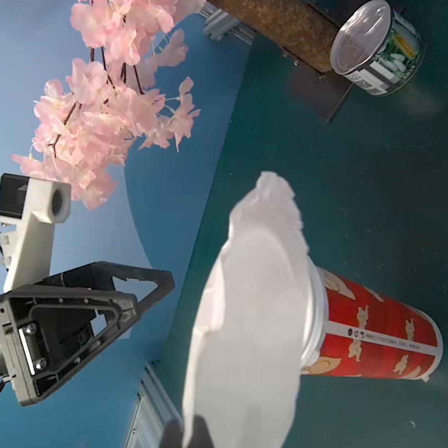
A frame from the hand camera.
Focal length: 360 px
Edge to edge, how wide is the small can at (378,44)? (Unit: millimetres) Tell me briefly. Edge to edge, the small can at (378,44) spans 94 millimetres.
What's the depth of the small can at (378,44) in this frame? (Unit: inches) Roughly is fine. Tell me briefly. The depth of the small can at (378,44) is 15 inches.
